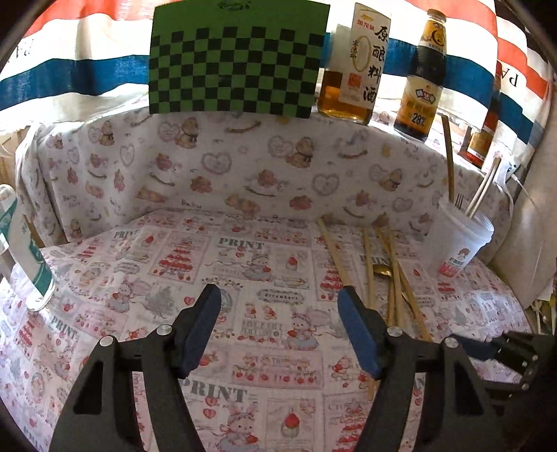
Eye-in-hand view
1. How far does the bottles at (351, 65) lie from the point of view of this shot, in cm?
17.4 cm
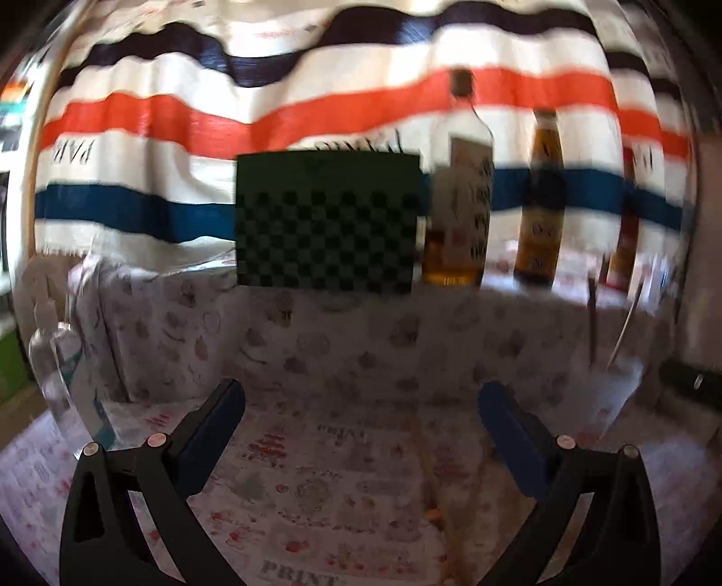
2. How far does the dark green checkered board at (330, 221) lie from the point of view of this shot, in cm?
23.7 cm
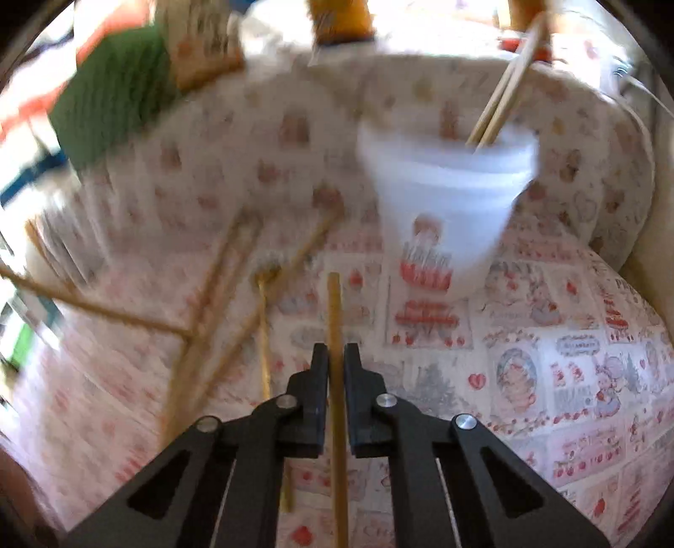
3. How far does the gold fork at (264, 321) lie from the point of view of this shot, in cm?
17.0 cm
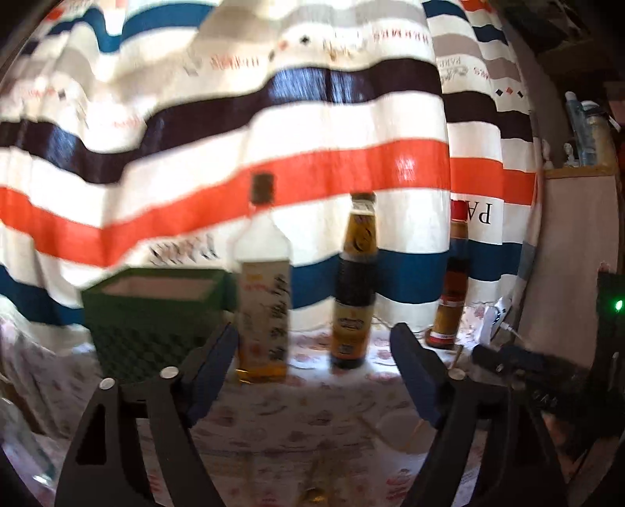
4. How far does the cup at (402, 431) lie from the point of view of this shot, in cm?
25.1 cm
